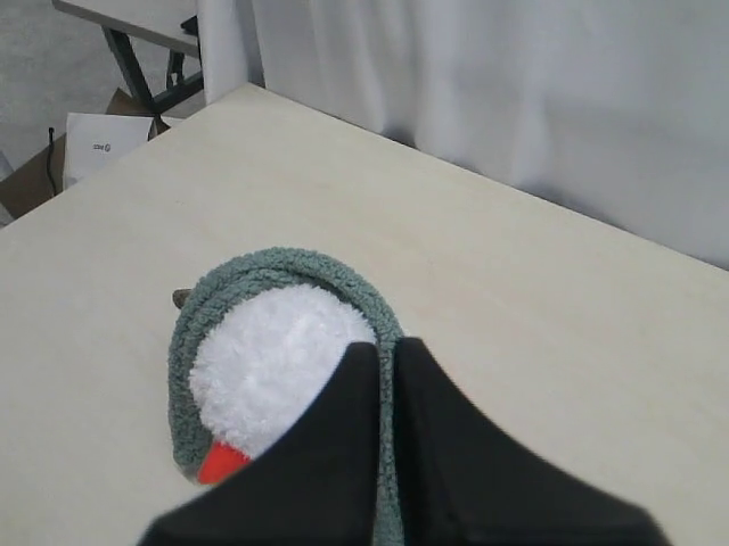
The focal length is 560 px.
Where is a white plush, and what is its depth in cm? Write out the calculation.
Pixel: (264, 363)
Opposite edges: (205, 424), (333, 295)
Size in pixels = sqrt((333 - 205)^2 + (424 - 295)^2) = 182 px
Actual size ≈ 9.8 cm
Depth = focal length * actual size / size in pixels = 560 * 9.8 / 182 = 30.2 cm
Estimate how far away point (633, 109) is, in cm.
50.7
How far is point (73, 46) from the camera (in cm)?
282.7
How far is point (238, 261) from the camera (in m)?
0.34
